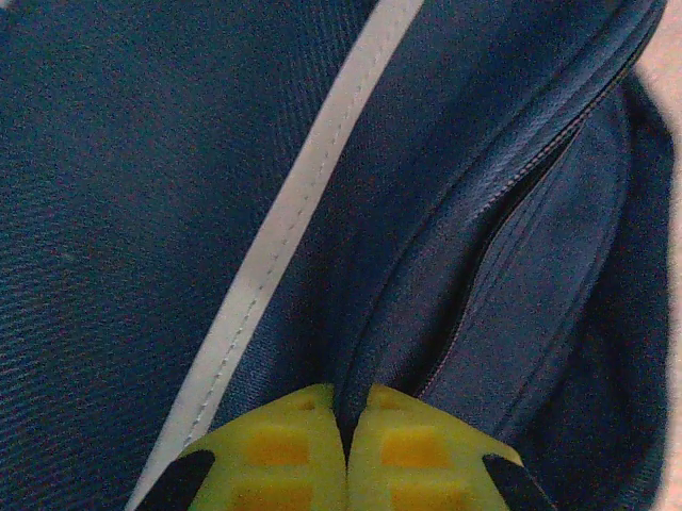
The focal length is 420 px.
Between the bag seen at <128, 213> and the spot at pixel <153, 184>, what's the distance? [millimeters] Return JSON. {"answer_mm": 10}
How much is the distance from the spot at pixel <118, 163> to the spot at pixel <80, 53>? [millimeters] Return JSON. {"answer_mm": 31}
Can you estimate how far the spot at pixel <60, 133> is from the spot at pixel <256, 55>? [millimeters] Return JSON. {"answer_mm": 54}
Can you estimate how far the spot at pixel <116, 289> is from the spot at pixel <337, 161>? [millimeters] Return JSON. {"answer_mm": 64}
